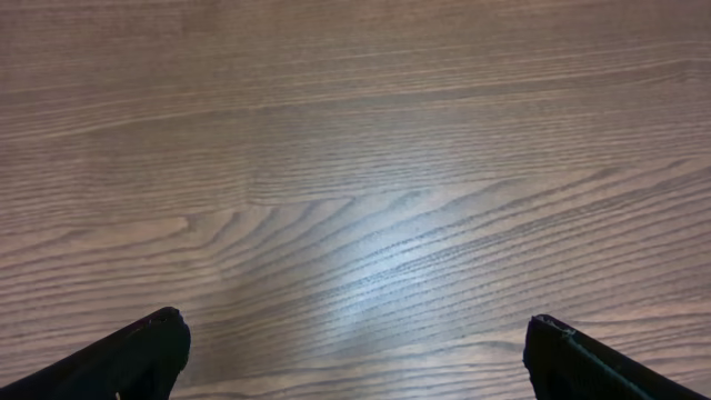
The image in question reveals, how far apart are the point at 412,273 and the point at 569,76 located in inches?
9.83

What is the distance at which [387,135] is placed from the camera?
0.314 m

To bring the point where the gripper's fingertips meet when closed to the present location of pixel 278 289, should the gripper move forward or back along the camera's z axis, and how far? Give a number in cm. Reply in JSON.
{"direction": "forward", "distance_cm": 17.6}

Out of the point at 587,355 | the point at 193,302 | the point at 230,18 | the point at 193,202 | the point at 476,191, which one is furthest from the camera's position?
the point at 230,18

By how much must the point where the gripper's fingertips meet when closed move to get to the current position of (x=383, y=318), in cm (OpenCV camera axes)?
(2.1, 5.4, 17.7)

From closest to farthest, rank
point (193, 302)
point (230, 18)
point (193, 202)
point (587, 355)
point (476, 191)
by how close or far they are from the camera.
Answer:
point (587, 355)
point (193, 302)
point (193, 202)
point (476, 191)
point (230, 18)

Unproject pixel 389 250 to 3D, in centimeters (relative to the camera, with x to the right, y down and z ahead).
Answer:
(2.6, 3.9, 28.6)

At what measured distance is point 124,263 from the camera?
0.268 m

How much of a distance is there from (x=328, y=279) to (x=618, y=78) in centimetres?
34.0

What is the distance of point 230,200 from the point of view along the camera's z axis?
0.944ft

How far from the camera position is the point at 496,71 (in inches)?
13.46

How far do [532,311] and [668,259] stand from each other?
0.436 feet

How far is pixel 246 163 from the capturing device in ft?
0.976

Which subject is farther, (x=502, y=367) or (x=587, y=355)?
(x=502, y=367)

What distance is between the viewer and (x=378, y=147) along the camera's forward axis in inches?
12.22

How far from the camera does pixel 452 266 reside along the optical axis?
0.287 m

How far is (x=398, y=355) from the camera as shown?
26.5cm

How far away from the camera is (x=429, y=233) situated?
0.293 m

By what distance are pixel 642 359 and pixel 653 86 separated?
257 millimetres

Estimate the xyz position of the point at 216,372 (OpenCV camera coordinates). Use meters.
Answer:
(-0.099, 0.121, 0.253)

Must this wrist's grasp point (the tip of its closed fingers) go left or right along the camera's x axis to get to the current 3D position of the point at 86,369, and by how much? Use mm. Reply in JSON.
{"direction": "left", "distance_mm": 46}

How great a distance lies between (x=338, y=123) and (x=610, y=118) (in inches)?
10.11

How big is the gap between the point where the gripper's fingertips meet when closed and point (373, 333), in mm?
185

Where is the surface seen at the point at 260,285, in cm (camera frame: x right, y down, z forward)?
(-7.3, 6.3, 27.1)

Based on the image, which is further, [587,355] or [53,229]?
[53,229]

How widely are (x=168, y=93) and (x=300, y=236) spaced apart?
17.0 cm

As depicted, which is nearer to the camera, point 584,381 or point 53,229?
point 584,381
